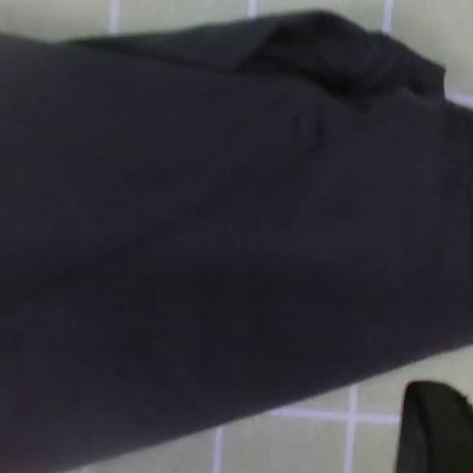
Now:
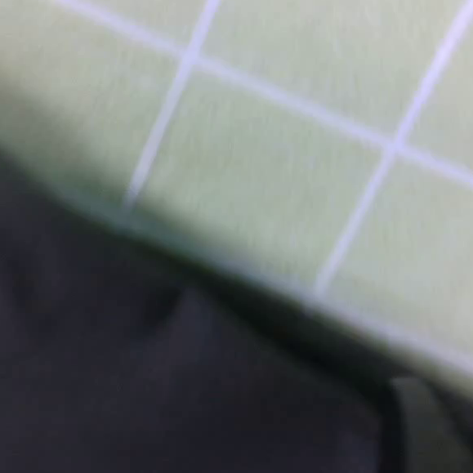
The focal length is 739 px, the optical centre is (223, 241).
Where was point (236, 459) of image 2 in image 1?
out of view
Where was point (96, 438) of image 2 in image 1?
out of view
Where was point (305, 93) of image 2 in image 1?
out of view
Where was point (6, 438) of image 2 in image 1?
out of view
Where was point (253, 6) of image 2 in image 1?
out of view
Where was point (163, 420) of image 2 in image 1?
out of view
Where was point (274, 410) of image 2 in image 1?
out of view
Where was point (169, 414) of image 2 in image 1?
out of view
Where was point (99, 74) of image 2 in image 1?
out of view
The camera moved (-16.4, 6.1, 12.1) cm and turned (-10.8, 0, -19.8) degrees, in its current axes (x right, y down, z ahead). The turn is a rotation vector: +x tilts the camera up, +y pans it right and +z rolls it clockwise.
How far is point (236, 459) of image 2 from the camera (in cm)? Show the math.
Match in image 1: out of view, so can't triangulate
Depth ≈ 18.4 cm
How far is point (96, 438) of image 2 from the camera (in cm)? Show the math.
Match in image 1: out of view, so can't triangulate
Depth ≈ 18.6 cm
